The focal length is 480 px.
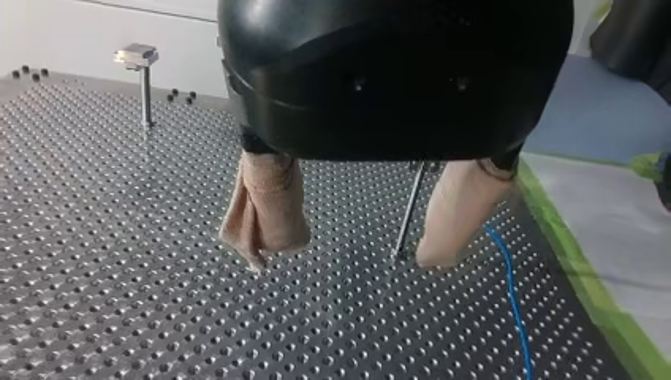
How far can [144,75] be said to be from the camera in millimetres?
651

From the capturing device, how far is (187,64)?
1.233 meters

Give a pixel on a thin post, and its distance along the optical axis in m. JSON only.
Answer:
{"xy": [409, 212], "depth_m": 0.500}

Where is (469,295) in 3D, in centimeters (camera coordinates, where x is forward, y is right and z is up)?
(48.6, 13.0, -9.1)

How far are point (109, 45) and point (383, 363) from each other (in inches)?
44.67

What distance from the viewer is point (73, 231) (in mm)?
464

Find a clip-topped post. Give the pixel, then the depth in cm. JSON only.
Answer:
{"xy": [143, 79], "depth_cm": 65.8}

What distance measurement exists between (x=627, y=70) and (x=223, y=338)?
127.0 centimetres

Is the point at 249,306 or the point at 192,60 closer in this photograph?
the point at 249,306

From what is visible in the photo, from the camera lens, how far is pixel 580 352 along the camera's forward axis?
44.5 centimetres

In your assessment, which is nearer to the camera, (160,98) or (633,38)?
(160,98)

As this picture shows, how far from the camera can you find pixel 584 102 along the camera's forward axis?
3.618 feet

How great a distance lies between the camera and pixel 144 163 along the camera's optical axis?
1.961ft

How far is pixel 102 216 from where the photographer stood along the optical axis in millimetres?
493

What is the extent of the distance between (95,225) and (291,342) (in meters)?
0.239

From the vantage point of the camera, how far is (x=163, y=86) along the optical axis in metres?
1.246

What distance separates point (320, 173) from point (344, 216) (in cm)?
10.7

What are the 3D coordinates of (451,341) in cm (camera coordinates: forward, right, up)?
(42.8, 9.8, -12.1)

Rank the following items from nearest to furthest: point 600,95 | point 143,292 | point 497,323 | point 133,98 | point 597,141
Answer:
point 143,292 < point 497,323 < point 133,98 < point 597,141 < point 600,95
